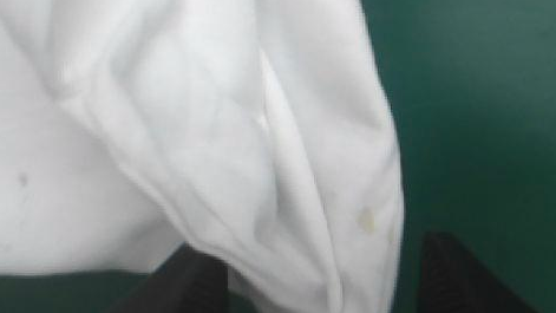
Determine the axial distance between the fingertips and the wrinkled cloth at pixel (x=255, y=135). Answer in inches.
Approximately 0.5 in
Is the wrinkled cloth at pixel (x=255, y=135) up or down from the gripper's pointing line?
Up
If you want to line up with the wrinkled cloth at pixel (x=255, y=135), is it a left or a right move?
Left
